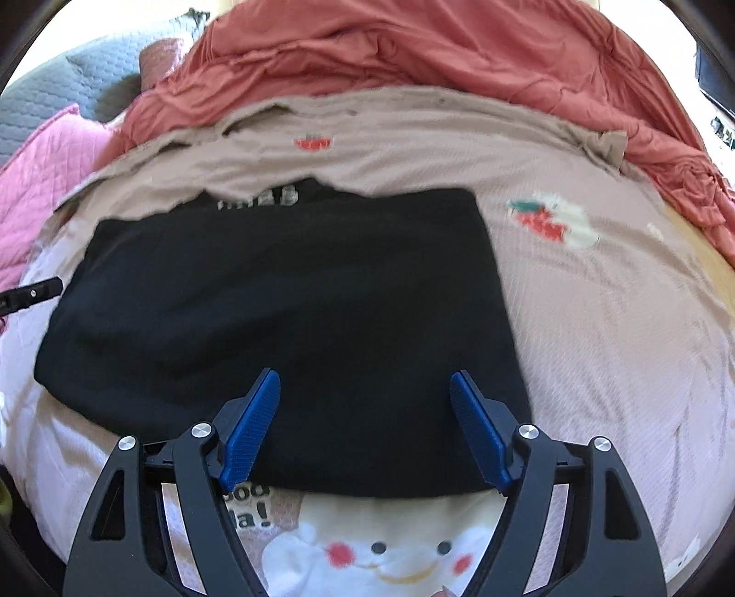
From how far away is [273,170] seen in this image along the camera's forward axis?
0.296 meters

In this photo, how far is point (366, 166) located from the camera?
285 millimetres

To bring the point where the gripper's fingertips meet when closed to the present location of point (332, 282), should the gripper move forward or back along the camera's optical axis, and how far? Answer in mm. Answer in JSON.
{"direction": "forward", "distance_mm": 42}

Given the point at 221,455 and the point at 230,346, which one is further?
the point at 230,346

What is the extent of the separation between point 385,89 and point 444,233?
367 mm

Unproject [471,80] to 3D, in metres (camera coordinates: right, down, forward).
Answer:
(0.185, -0.385, 0.352)

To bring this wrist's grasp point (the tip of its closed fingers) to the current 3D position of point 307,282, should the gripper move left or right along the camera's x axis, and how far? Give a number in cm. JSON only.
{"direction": "left", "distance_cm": 3.7}

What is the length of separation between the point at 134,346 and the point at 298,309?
4.95 inches

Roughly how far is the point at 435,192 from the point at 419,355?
14.4cm

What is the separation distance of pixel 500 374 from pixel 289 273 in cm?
14.0

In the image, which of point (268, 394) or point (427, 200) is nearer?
point (268, 394)

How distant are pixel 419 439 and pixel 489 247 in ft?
0.456

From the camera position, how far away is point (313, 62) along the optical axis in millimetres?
380

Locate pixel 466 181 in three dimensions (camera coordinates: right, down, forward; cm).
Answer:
(10.6, -12.5, 26.1)

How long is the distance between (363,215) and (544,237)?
0.160 meters

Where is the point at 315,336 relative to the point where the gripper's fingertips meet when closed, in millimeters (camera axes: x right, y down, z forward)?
(-28, -18, 22)

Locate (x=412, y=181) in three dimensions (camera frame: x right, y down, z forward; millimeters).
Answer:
(48, -122, 266)

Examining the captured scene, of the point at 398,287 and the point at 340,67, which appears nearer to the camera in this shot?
the point at 398,287

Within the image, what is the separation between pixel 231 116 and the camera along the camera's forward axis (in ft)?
1.275

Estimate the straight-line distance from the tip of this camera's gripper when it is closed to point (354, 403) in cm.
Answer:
1.6

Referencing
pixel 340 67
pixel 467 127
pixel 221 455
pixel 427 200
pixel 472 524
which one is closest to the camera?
pixel 221 455

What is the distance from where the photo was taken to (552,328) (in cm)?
16.0

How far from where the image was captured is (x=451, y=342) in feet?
0.480

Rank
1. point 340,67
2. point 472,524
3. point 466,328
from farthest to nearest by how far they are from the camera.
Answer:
point 340,67, point 466,328, point 472,524

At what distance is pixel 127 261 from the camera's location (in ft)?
0.636

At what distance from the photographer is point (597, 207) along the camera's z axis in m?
0.233

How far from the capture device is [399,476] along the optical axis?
11.3 centimetres
